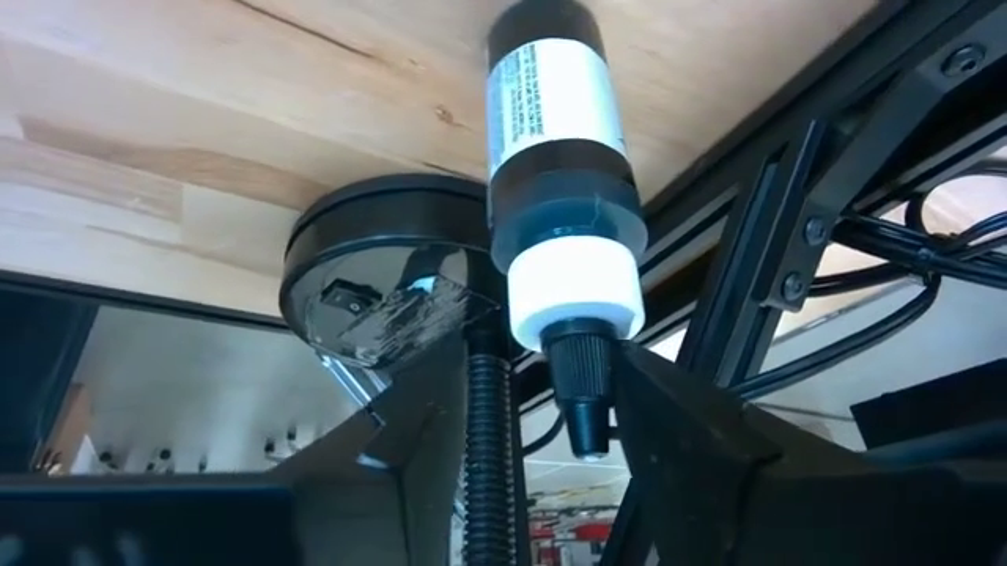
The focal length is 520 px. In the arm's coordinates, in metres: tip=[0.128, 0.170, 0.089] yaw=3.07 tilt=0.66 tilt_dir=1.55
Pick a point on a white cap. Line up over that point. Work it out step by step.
White cap: at (571, 275)
Spot straight below the gripper: (523, 66)
Offset right in the image ~ 0.004 m
Offset up in the image ~ 0.015 m, after correcting for the viewing angle (in raw pixels, the point is below the landing spot)
Image right, in the arm's axes = (cos(yaw), sin(yaw)) = (cos(3.07), sin(3.07)) = (-0.997, 0.072)
Image up, in the arm's axes = (-sin(yaw), cos(yaw)) = (-0.072, -0.997)
Move = offset right * image right + offset up * image up = 0.004 * (-0.997, 0.072) + 0.015 * (-0.072, -0.997) = (-0.005, -0.015) m
Goal = tip + move = (0.128, 0.170) + (-0.005, -0.015) = (0.123, 0.155) m
Length of the move = sqrt((-0.005)**2 + (-0.015)**2) = 0.016 m
Lined up before moving (within 0.02 m)? 0.016 < 0.02, so yes
